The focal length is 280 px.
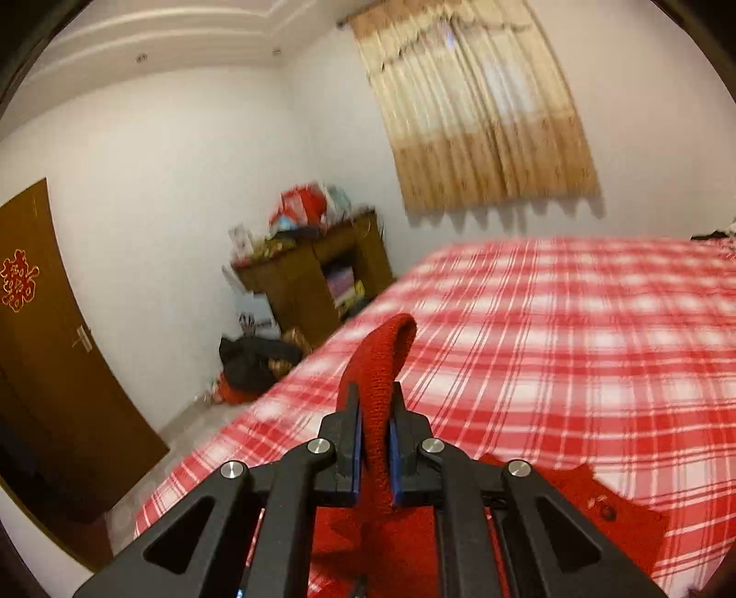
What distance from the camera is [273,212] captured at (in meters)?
2.248

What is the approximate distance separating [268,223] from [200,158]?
84.3cm

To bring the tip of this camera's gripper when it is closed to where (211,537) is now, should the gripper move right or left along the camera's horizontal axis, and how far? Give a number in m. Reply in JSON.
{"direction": "left", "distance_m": 0.039}

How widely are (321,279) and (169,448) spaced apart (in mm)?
1618

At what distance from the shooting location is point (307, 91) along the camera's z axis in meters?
2.139

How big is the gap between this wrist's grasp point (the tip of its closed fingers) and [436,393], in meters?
0.388

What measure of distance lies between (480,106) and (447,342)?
188.1 centimetres

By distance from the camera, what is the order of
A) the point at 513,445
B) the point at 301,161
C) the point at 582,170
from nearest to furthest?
the point at 513,445, the point at 582,170, the point at 301,161

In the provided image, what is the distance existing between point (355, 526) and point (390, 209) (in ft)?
8.059

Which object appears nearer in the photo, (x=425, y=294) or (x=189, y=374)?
(x=425, y=294)

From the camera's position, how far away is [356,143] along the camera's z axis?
7.279 feet

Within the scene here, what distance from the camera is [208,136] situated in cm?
167.8

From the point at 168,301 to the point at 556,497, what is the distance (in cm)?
212.7

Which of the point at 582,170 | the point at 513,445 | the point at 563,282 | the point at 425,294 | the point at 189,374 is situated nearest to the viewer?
the point at 513,445

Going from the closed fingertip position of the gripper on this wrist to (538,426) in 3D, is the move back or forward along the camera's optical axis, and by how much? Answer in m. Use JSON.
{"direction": "forward", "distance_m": 0.213}

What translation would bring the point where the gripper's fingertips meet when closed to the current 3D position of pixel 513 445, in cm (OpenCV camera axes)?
(19.8, 14.1, 20.4)

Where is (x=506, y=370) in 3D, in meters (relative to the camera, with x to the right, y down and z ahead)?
(0.250, 0.093, 0.475)

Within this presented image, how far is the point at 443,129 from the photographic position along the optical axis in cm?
173.0

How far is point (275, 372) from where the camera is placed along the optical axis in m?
1.638

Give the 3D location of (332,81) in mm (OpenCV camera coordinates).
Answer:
(-362, -2259, 1969)

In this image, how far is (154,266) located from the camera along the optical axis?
1500 mm

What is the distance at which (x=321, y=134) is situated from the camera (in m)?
2.343

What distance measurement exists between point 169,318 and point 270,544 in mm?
2080

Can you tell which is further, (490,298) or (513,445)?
(490,298)

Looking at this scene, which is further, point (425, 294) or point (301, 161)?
point (301, 161)

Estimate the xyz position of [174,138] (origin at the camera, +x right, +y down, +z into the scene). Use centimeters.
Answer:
(-151.8, -139.3, 145.3)

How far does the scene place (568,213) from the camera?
1569 millimetres
